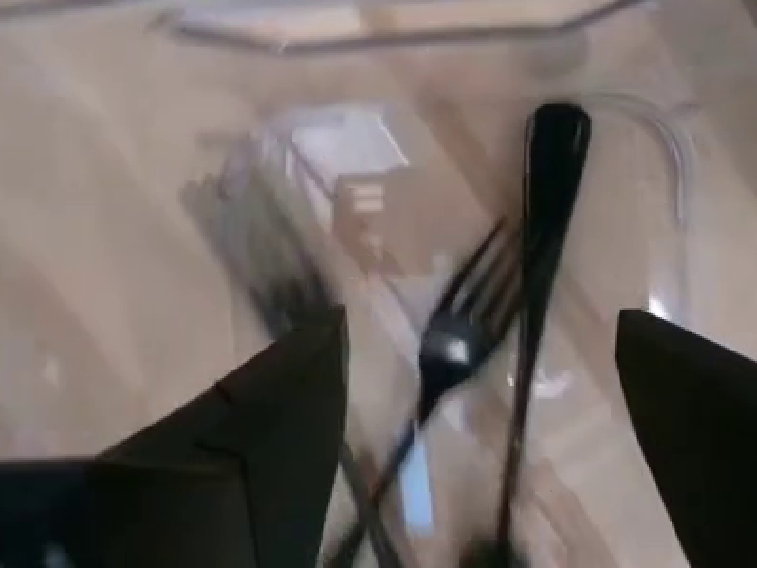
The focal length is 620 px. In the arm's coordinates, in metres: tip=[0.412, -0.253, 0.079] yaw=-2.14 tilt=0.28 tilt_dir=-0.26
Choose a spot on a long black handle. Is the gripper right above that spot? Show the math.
Long black handle: at (543, 246)
Where the gripper would land: (497, 261)
Error right in the picture ≈ 0.014 m
Error up in the picture ≈ 0.006 m
Picture right, in the arm's axes = (cos(yaw), sin(yaw)) = (cos(-2.14), sin(-2.14)) = (-0.539, -0.842)
Picture up, in the arm's axes = (-sin(yaw), cos(yaw)) = (0.842, -0.539)
Move = error right * picture right + error up * picture up = 0.014 * (-0.539, -0.842) + 0.006 * (0.842, -0.539) = (-0.002, -0.015) m
Goal = tip + move = (0.412, -0.253) + (-0.002, -0.015) = (0.410, -0.268) m
Distance to move = sqrt((-0.002)^2 + (-0.015)^2) = 0.015 m
Lined up (within 0.02 m)? 0.015 < 0.02, so yes
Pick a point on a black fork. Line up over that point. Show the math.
Black fork: at (458, 331)
Where the gripper would land: (497, 261)
Error right in the picture ≈ -0.012 m
Error up in the picture ≈ -0.023 m
Picture right, in the arm's axes = (cos(yaw), sin(yaw)) = (cos(-2.14), sin(-2.14)) = (-0.539, -0.842)
Picture up, in the arm's axes = (-sin(yaw), cos(yaw)) = (0.842, -0.539)
Move = error right * picture right + error up * picture up = -0.012 * (-0.539, -0.842) + (-0.023) * (0.842, -0.539) = (-0.013, 0.023) m
Goal = tip + move = (0.412, -0.253) + (-0.013, 0.023) = (0.399, -0.230) m
Distance to move = sqrt((-0.013)^2 + 0.023^2) = 0.026 m
Already lined up (within 0.02 m)? 0.026 >= 0.02, so no
